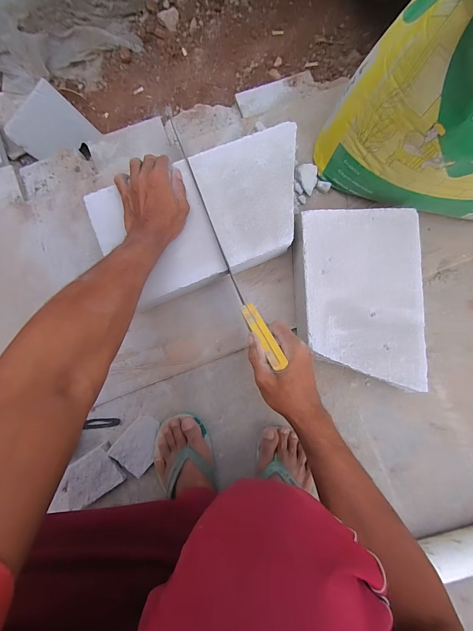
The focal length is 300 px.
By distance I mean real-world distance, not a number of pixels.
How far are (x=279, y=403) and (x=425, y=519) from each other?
423 millimetres

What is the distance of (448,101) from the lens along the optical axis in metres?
0.323

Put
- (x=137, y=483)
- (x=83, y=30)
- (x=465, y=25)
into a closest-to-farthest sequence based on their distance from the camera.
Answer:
1. (x=465, y=25)
2. (x=137, y=483)
3. (x=83, y=30)

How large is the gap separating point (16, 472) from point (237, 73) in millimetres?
958

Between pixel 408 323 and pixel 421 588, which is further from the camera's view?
pixel 408 323

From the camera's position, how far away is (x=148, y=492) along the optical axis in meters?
0.530

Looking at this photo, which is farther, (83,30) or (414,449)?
(83,30)

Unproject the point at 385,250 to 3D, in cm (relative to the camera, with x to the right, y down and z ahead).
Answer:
(24.3, -10.7, 48.4)

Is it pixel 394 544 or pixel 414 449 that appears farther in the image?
pixel 414 449

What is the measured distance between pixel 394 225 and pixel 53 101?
80.6cm

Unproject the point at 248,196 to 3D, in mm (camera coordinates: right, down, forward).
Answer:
(20, -195, 484)

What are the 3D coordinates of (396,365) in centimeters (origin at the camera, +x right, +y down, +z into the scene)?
(26.1, 8.1, 48.2)

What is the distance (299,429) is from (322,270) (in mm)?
250

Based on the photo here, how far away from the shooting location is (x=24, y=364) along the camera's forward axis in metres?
0.233

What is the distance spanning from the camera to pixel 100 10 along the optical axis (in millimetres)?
762

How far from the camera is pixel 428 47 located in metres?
0.311

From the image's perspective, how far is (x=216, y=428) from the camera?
0.547m

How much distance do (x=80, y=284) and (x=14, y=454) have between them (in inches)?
7.35

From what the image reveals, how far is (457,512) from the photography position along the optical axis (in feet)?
1.787

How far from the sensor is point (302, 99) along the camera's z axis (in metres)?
0.562

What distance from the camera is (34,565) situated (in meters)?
0.297

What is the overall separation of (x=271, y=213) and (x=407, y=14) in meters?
0.287

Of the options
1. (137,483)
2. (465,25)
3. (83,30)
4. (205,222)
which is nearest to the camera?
(465,25)
